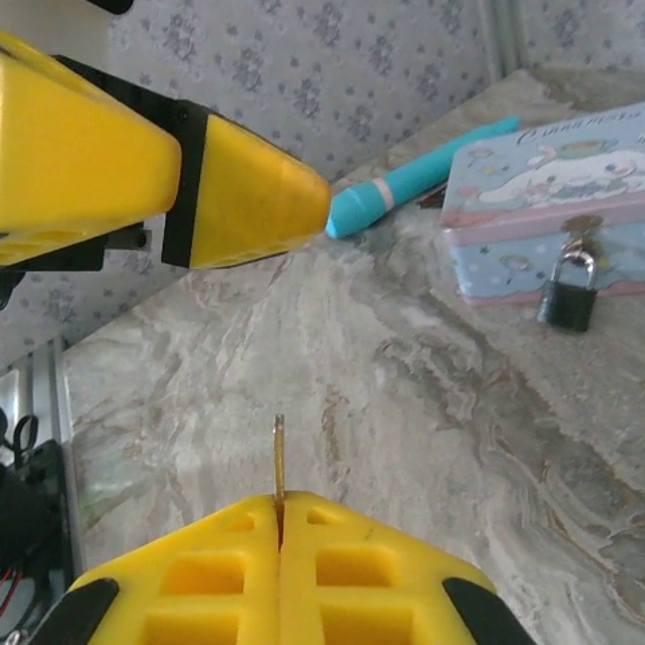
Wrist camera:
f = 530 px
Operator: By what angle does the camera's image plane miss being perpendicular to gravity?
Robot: Roughly 53 degrees
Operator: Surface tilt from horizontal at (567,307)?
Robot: Roughly 51 degrees
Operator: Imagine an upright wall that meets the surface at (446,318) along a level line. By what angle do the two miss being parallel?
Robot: Roughly 90 degrees
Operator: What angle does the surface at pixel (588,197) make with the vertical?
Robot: Roughly 89 degrees
